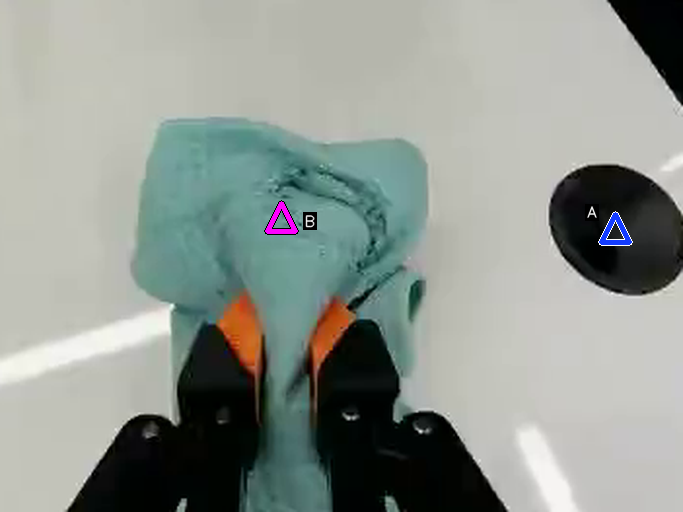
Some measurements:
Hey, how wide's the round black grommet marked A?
9.1 centimeters
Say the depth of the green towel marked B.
15.2 centimeters
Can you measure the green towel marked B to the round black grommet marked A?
26.7 centimeters
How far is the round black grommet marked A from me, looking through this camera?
30.5 centimeters
